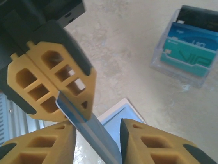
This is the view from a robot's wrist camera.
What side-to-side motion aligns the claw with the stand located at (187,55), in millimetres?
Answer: My estimate is 168 mm to the right.
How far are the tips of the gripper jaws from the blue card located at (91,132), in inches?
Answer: Approximately 0.3 in.
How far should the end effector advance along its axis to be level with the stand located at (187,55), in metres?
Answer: Still 0.209 m.
